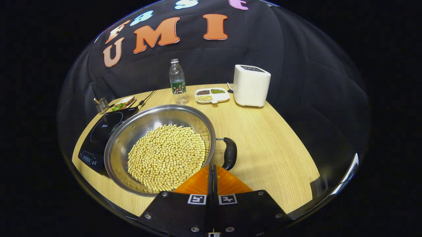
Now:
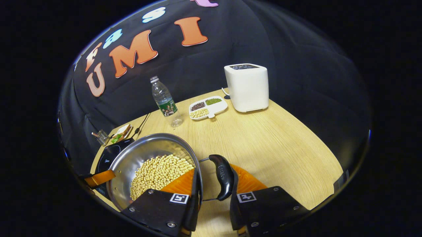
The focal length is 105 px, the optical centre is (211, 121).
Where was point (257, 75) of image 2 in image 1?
[261, 78]
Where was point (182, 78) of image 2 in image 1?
[194, 66]
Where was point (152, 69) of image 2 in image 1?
[169, 52]
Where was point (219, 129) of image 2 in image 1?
[219, 113]
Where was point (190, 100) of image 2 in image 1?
[197, 87]
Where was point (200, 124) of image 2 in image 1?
[203, 107]
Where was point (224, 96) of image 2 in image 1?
[228, 90]
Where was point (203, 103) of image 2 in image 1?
[208, 91]
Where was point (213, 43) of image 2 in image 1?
[231, 42]
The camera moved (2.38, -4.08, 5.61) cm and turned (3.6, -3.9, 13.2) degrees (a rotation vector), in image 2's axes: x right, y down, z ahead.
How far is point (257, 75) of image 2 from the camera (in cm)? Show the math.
Match in image 1: (261, 78)
Lens distortion: too large to triangulate
Depth by eye ~ 25.1 cm
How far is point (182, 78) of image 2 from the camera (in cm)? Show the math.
Match in image 1: (194, 66)
Lens distortion: too large to triangulate
Depth by eye ~ 59.5 cm
